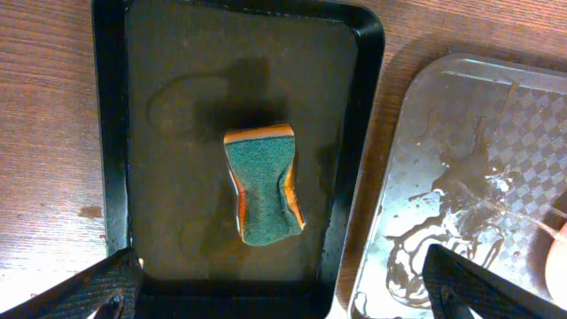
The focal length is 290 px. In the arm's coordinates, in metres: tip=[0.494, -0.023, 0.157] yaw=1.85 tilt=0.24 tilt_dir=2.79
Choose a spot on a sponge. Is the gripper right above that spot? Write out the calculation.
Sponge: pixel (264, 185)
Spot straight below the gripper: (259, 159)
Gap right in the image ≈ 0.004 m
Gap up in the image ≈ -0.022 m
Image right, in the arm's axes = (cos(yaw), sin(yaw)) = (cos(1.85), sin(1.85)) = (-0.276, 0.961)
Image up, in the arm's axes = (-sin(yaw), cos(yaw)) = (-0.961, -0.276)
Move = gap right × image right + gap up × image up = 0.004 × (-0.276, 0.961) + (-0.022) × (-0.961, -0.276) = (0.020, 0.010) m
Goal = tip + move = (0.494, -0.023) + (0.020, 0.010) = (0.514, -0.013) m
Distance to move = √(0.020² + 0.010²) = 0.022 m
Lined up (within 0.02 m)? 0.022 ≥ 0.02, so no
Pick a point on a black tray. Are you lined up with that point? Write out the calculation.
Black tray: pixel (107, 133)
Spot straight below the gripper: (259, 159)
Gap right in the image ≈ -0.107 m
Gap up in the image ≈ 0.021 m
Image right, in the arm's axes = (cos(yaw), sin(yaw)) = (cos(1.85), sin(1.85)) = (-0.276, 0.961)
Image up, in the arm's axes = (-sin(yaw), cos(yaw)) = (-0.961, -0.276)
Move = gap right × image right + gap up × image up = -0.107 × (-0.276, 0.961) + 0.021 × (-0.961, -0.276) = (0.009, -0.109) m
Goal = tip + move = (0.494, -0.023) + (0.009, -0.109) = (0.503, -0.132) m
Distance to move = √(0.009² + (-0.109)²) = 0.109 m
Lined up (within 0.02 m)? 0.109 ≥ 0.02, so no
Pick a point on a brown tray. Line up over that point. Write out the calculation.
Brown tray: pixel (461, 159)
Spot straight below the gripper: (259, 159)
Gap right in the image ≈ 0.201 m
Gap up in the image ≈ -0.015 m
Image right, in the arm's axes = (cos(yaw), sin(yaw)) = (cos(1.85), sin(1.85)) = (-0.276, 0.961)
Image up, in the arm's axes = (-sin(yaw), cos(yaw)) = (-0.961, -0.276)
Move = gap right × image right + gap up × image up = 0.201 × (-0.276, 0.961) + (-0.015) × (-0.961, -0.276) = (-0.041, 0.197) m
Goal = tip + move = (0.494, -0.023) + (-0.041, 0.197) = (0.453, 0.174) m
Distance to move = √((-0.041)² + 0.197²) = 0.201 m
Lined up before the move (within 0.02 m)? 0.201 ≥ 0.02, so no
